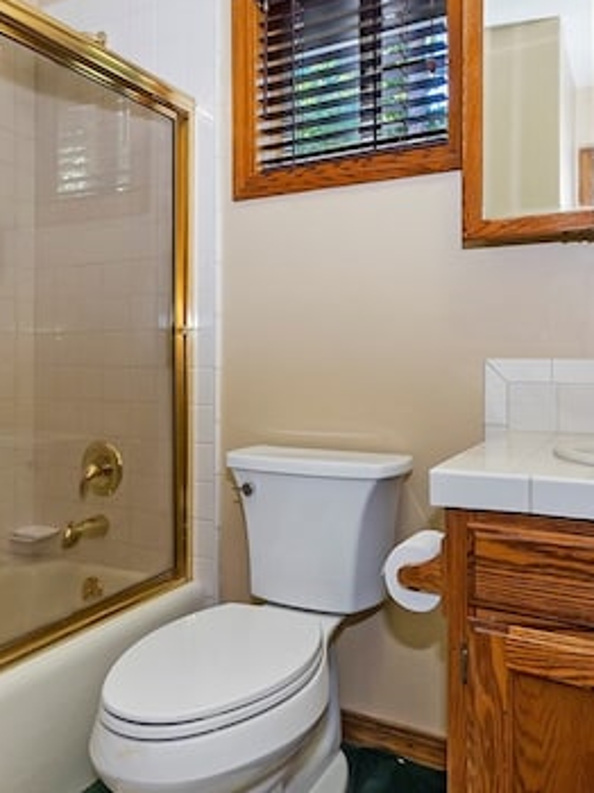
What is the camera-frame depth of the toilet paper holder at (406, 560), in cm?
105.9
